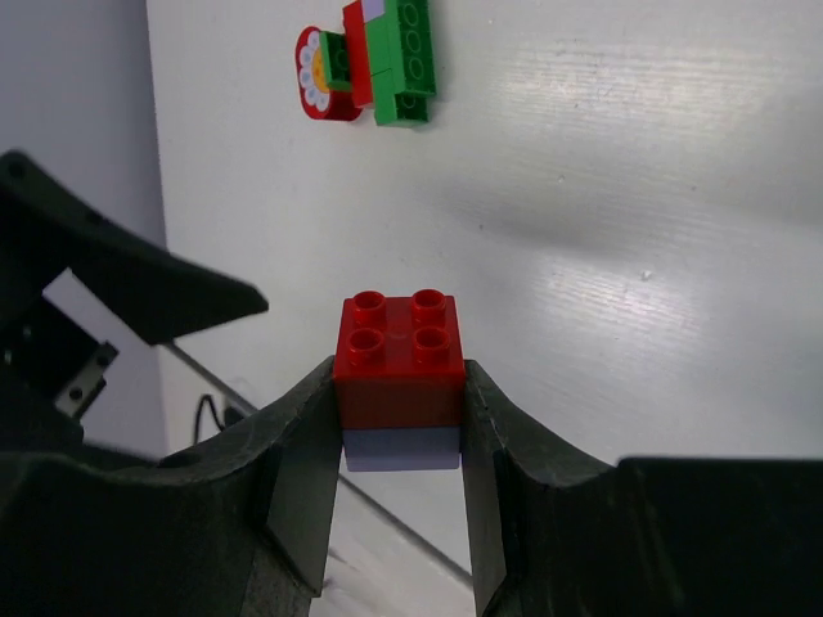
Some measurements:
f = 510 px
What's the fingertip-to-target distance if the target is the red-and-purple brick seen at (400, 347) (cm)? 1.9
